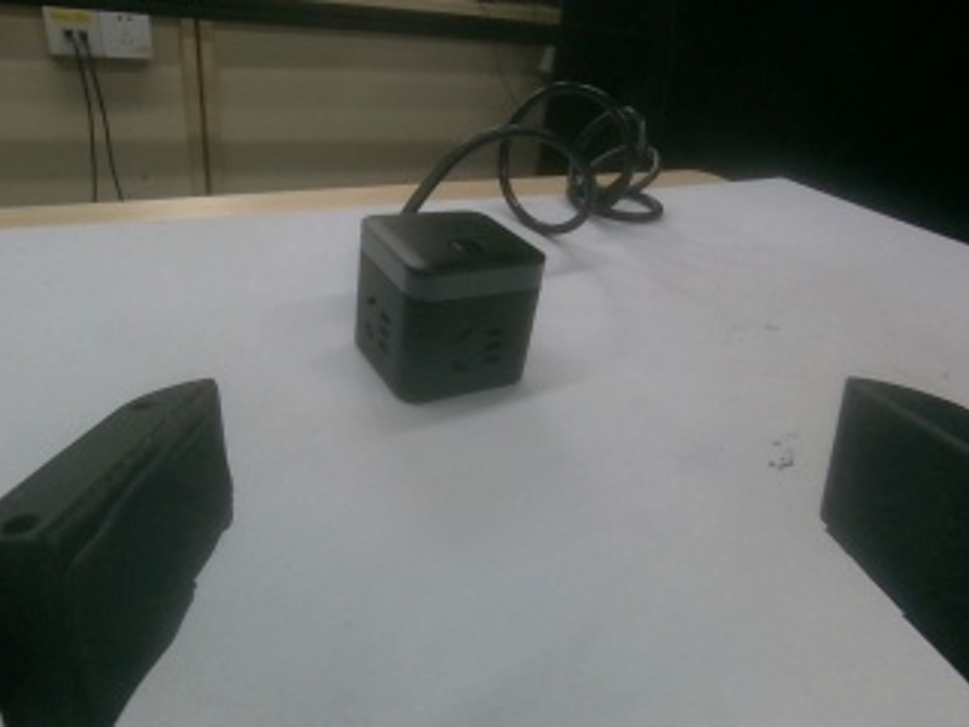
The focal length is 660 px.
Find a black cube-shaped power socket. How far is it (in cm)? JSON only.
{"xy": [449, 268], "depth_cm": 23.5}
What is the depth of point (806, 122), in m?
1.036
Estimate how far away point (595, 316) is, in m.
0.345
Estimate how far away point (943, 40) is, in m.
0.838
